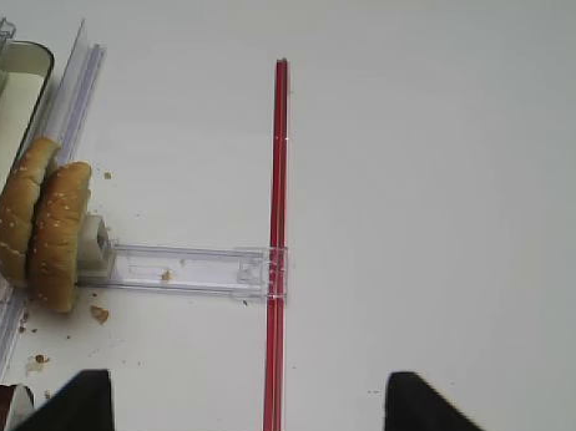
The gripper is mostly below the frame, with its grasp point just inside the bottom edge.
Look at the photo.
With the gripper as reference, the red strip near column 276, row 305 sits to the right.
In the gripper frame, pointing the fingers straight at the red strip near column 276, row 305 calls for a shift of 18 mm right and 103 mm down.
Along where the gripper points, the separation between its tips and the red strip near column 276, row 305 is 251 mm.
